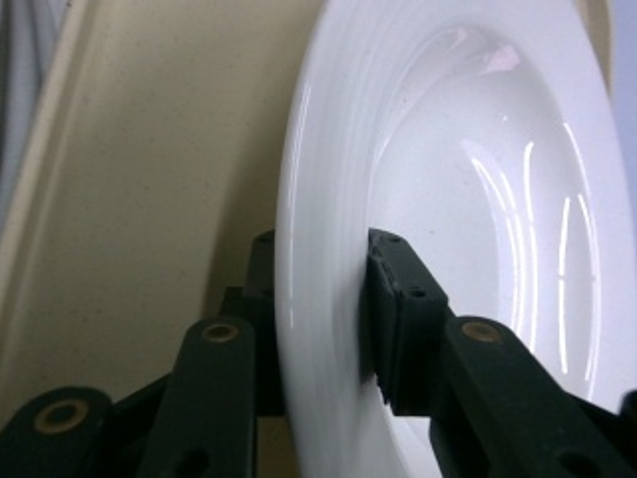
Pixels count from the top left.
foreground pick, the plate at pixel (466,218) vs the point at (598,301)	the plate at pixel (466,218)
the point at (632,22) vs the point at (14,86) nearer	the point at (14,86)
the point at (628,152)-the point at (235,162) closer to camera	the point at (235,162)
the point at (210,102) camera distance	0.113 m
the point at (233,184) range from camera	0.115 m
